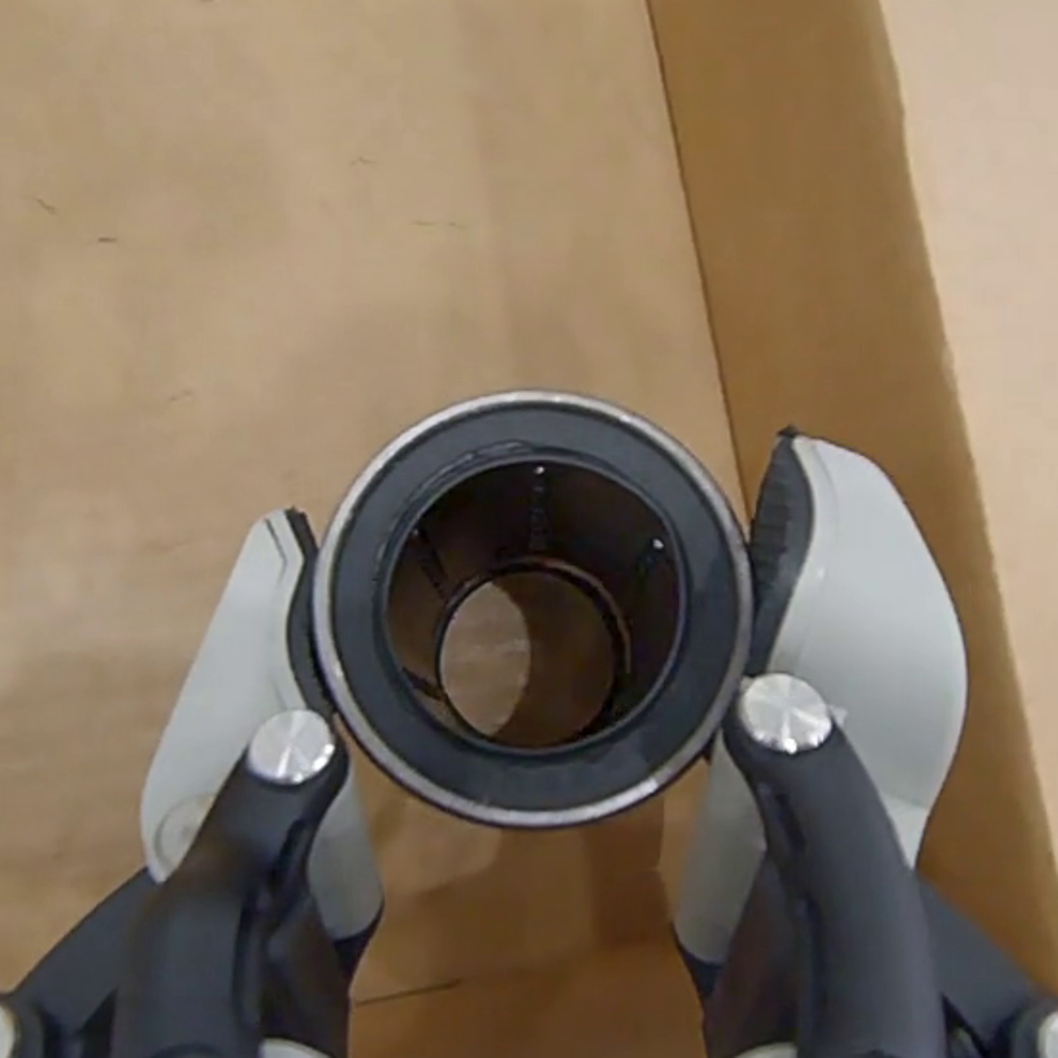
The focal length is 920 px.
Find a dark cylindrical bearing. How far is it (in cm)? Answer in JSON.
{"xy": [572, 637], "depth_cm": 18.3}
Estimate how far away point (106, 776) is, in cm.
16.6
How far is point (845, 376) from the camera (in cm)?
15.6
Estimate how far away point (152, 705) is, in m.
0.169
